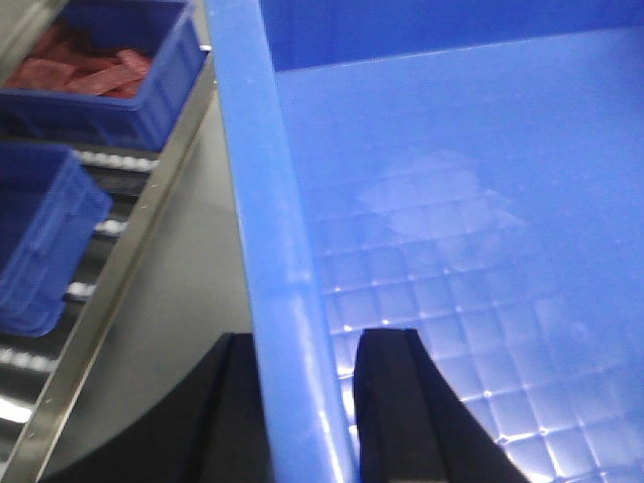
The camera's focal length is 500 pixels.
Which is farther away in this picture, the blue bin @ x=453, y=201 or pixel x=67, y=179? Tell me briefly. From the camera's viewpoint, the farther of the blue bin @ x=453, y=201 and pixel x=67, y=179 is pixel x=67, y=179.
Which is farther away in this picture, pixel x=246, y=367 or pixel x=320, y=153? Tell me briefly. From the camera's viewpoint, the farther of pixel x=246, y=367 and pixel x=320, y=153 is pixel x=320, y=153.
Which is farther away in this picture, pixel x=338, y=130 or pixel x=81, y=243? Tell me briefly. From the camera's viewpoint, the farther of pixel x=338, y=130 and pixel x=81, y=243 is pixel x=81, y=243.
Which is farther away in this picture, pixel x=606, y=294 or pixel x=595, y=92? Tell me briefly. From the camera's viewpoint, the farther of pixel x=606, y=294 and pixel x=595, y=92 is pixel x=595, y=92.
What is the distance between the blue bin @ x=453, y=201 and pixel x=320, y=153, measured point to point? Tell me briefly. A string stretched from the blue bin @ x=453, y=201 to pixel x=320, y=153 would measure 3.3 inches.
